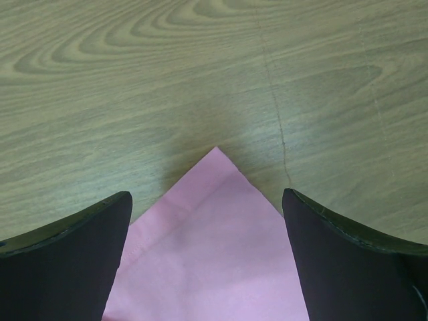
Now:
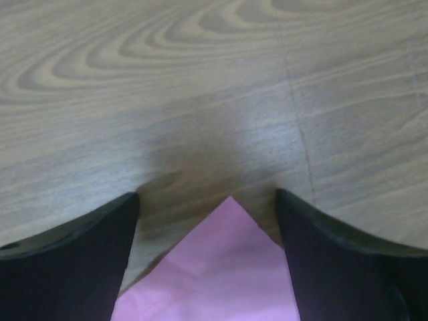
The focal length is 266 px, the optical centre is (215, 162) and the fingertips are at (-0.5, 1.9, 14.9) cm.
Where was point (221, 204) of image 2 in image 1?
[208, 154]
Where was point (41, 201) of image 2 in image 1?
[68, 150]
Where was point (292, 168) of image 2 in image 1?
[266, 125]
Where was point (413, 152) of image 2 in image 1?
[365, 113]
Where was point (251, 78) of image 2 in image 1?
[234, 53]
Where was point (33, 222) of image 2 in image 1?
[61, 167]
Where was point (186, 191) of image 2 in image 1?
[183, 143]
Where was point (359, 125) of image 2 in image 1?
[321, 91]
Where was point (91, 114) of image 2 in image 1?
[108, 81]
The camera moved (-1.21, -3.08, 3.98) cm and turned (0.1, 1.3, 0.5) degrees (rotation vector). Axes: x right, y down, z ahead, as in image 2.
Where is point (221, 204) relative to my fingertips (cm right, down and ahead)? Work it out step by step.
Match in image 1: (208, 154)
Lens distortion: small
Without the rotation = (208, 154) rotated by (-0.1, -1.3, -0.5) degrees = (202, 155)
Parallax in y = 155 - 204 = -49 px
Pixels from centre = 155 - 162 = -7 px
Depth = (focal length * move down - pixels from centre * move ahead) / parallax = (266 * (-3.08) - (-7) * 3.98) / (-49) = (-819.28 - (-27.86)) / (-49) = -791.42 / (-49) = 16.2 cm
Right of the camera = (x - centre x) * depth / focal length = (221 - 215) * 16.2 / 266 = 0.4 cm
Down from the camera = (y - centre y) * depth / focal length = (204 - 162) * 16.2 / 266 = 2.6 cm
From the fingertips = (right, down, depth) - fingertips = (0.4, 2.6, 16.2) - (-0.5, 1.9, 14.9) = (0.9, 0.7, 1.3) cm
Is that point where the fingertips would close? maybe
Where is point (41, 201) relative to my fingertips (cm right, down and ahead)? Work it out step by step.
Match in image 1: (68, 150)
Lens distortion: small
Without the rotation = (68, 150) rotated by (-0.1, -1.3, -0.5) degrees = (60, 152)
Parallax in y = 152 - 201 = -49 px
Pixels from centre = 152 - 162 = -10 px
Depth = (focal length * move down - pixels from centre * move ahead) / parallax = (266 * (-3.08) - (-10) * 3.98) / (-49) = (-819.28 - (-39.8)) / (-49) = -779.48 / (-49) = 15.9 cm
Right of the camera ~ -10.6 cm
Down from the camera ~ 2.4 cm
From the fingertips = (right, down, depth) - fingertips = (-10.6, 2.4, 15.9) - (-0.5, 1.9, 14.9) = (-10.1, 0.5, 1.0) cm
Is that point where the fingertips would close? no
